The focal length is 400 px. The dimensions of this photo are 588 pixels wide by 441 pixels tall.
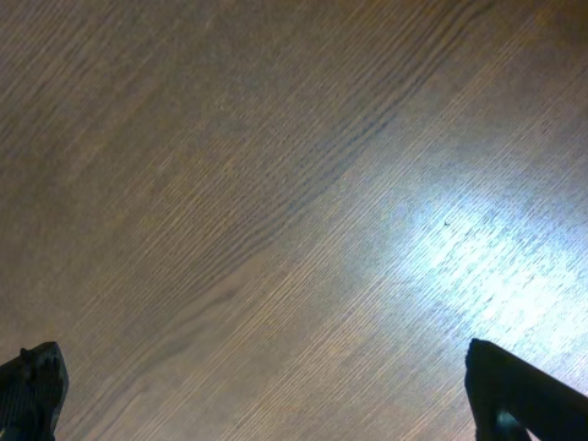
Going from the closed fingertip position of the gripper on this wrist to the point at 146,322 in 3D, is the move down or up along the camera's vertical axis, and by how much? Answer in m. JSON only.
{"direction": "down", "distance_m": 0.038}

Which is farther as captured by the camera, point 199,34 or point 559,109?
point 559,109

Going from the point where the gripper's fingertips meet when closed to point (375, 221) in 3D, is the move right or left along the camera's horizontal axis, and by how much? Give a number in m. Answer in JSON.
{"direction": "right", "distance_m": 0.067}

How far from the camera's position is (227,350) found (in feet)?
0.939

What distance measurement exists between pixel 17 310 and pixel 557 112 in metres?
0.408

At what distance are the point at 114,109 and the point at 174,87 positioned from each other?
4.2 cm

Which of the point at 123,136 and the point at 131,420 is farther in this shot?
the point at 131,420

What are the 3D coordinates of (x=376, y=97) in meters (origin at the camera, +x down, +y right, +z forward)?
(-0.084, 0.056, 0.278)

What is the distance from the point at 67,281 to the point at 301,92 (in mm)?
205

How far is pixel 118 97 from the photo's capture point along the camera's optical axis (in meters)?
0.249

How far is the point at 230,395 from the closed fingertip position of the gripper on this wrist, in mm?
222

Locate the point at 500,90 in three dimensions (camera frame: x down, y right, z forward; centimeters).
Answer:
(-9.2, 14.5, 29.3)

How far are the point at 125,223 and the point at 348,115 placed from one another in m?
0.169

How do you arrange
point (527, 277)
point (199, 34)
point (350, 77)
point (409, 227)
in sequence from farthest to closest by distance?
1. point (527, 277)
2. point (409, 227)
3. point (350, 77)
4. point (199, 34)

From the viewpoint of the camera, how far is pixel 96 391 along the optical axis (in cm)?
27.4

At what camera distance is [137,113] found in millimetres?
252

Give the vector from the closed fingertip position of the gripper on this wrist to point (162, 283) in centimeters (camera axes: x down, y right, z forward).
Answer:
(1.0, -8.3, 17.7)

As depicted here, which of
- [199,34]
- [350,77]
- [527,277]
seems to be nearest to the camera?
[199,34]

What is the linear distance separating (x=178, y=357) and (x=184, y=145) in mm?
151

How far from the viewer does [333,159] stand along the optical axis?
27.9 cm

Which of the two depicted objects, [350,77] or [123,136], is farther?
[350,77]

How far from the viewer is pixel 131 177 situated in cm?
25.7

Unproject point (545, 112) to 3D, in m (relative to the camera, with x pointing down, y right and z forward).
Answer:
(-0.078, 0.180, 0.301)

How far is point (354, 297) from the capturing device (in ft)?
0.973

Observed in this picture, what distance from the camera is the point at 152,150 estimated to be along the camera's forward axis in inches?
10.12

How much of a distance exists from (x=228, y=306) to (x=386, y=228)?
0.415ft

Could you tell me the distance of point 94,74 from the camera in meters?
0.244
